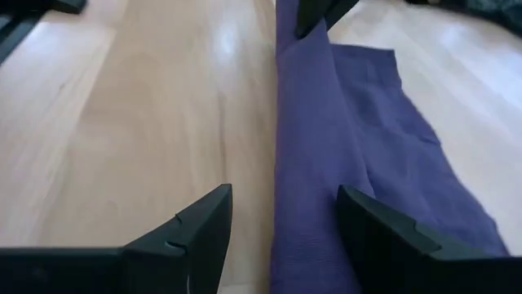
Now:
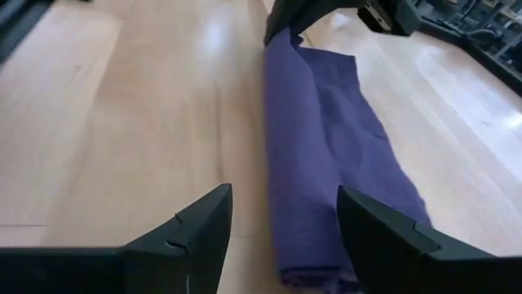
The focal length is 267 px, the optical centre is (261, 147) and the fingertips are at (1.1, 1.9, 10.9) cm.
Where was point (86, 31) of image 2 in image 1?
[74, 45]
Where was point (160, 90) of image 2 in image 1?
[156, 101]
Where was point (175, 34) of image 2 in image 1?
[176, 40]
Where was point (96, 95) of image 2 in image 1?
[82, 114]
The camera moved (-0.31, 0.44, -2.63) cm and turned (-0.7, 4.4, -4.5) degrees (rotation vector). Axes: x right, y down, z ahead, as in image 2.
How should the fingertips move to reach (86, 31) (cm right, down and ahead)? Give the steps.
Match in image 1: (74, 45)
Lens distortion: small
With the camera's turn undone = (74, 45) rotated by (0.7, -4.4, 4.5) degrees = (50, 19)
Shift in x = 50 - 86 = -36 px
Pixels from centre = 50 - 261 = -211 px
Depth = (focal length * move right - pixels from centre * move ahead) / shift = (267 * (-0.31) - (-211) * (-2.63)) / (-36) = (-82.77 - 554.93) / (-36) = -637.7 / (-36) = 17.7 cm
Right of the camera ≈ -11.8 cm
Down from the camera ≈ -7.8 cm
Offset = (right, down, depth) - fingertips = (-11.8, -7.8, 17.7) - (1.1, 1.9, 10.9) = (-12.9, -9.7, 6.8) cm
Between the fingers? no
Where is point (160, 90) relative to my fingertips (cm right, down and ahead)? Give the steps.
Match in image 1: (156, 101)
Lens distortion: small
With the camera's turn undone = (156, 101) rotated by (0.7, -4.4, 4.5) degrees = (136, 87)
Shift in x = 136 - 160 = -24 px
Pixels from centre = 136 - 261 = -125 px
Depth = (focal length * move right - pixels from centre * move ahead) / shift = (267 * (-0.31) - (-125) * (-2.63)) / (-24) = (-82.77 - 328.75) / (-24) = -411.52 / (-24) = 17.1 cm
Right of the camera = (x - centre x) * depth / focal length = (160 - 261) * 17.1 / 267 = -6.5 cm
Down from the camera = (y - centre y) * depth / focal length = (90 - 147) * 17.1 / 267 = -3.7 cm
Offset = (right, down, depth) - fingertips = (-6.5, -3.7, 17.1) - (1.1, 1.9, 10.9) = (-7.6, -5.6, 6.2) cm
Between the fingers? no
